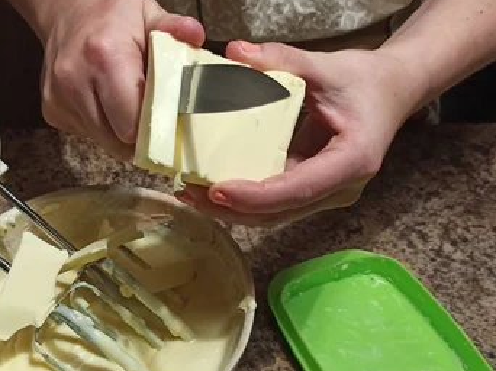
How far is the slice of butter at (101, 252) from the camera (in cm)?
61.2
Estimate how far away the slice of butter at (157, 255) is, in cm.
63.8
